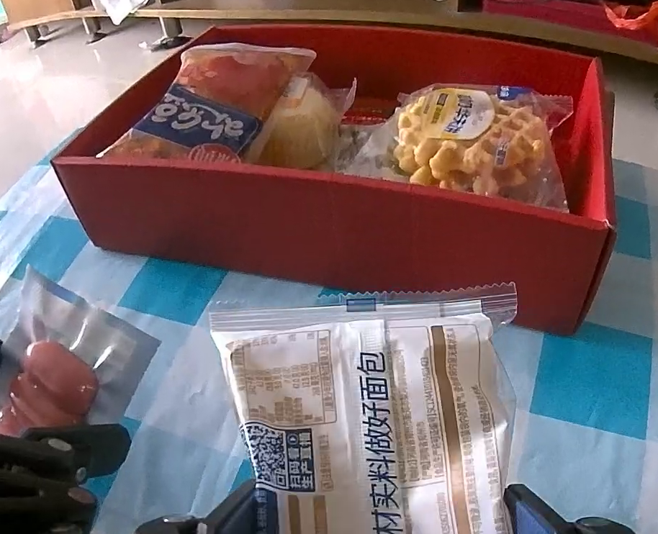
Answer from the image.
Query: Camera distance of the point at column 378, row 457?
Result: 13.1 cm
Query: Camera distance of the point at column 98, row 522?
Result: 20.3 cm
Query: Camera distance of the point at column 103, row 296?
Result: 28.8 cm
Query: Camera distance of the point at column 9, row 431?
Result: 17.1 cm
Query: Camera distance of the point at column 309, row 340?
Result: 14.9 cm
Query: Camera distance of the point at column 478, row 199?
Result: 20.0 cm
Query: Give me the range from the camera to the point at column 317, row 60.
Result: 37.2 cm
